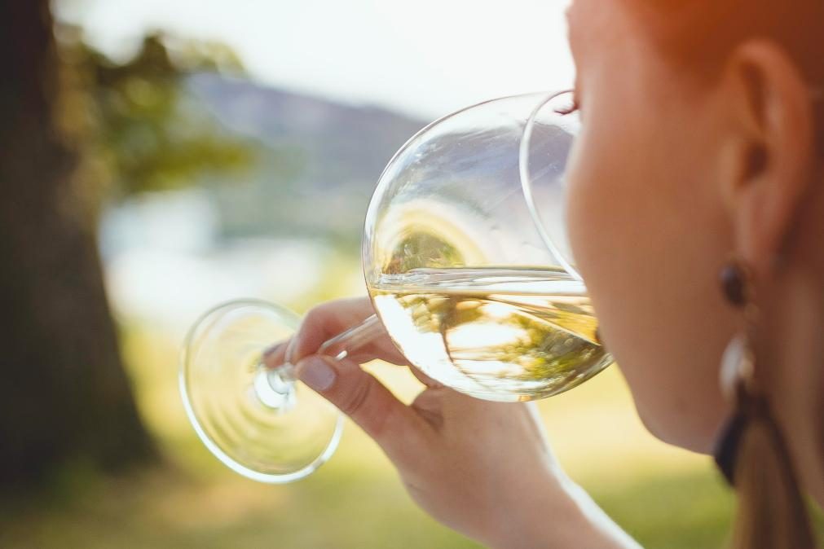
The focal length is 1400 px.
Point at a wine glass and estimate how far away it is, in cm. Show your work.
Pixel: (420, 293)
Edges: (209, 448), (575, 129)
Size in pixels = √((575 - 209)² + (448 - 129)²) = 486 px
Physical size ≈ 17.5 cm
Depth = focal length × physical size / size in pixels = 1400 × 17.5 / 486 = 50.4 cm
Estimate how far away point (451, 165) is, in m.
0.51
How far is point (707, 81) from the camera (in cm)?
38.9
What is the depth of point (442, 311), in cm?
49.7
